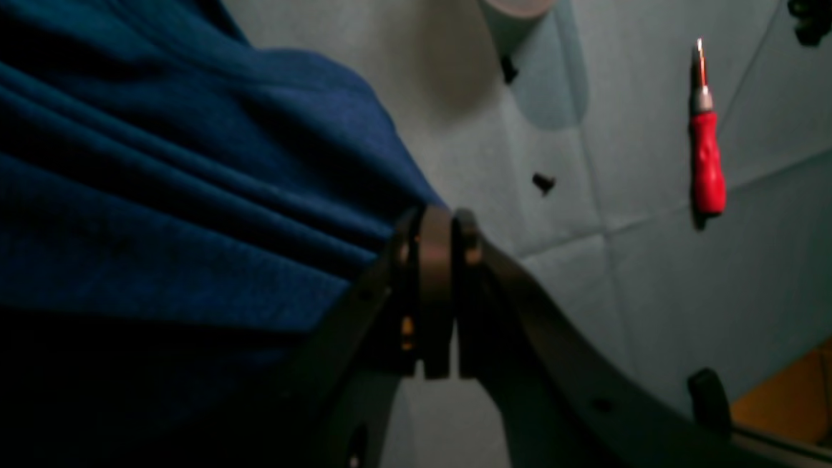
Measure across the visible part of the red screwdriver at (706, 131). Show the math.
Physical size ≈ 13.4 cm
Endpoints: (704, 57), (709, 215)
Size in pixels = √((709 - 704)² + (215 - 57)²) = 158 px
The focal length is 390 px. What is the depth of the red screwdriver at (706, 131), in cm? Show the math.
Depth = focal length × physical size / size in pixels = 390 × 13.4 / 158 = 33.1 cm
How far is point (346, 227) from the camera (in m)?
0.185
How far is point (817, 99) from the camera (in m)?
0.401
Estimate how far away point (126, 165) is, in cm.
14.8
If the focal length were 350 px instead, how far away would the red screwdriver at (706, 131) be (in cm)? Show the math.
Depth = focal length × physical size / size in pixels = 350 × 13.4 / 158 = 29.7 cm
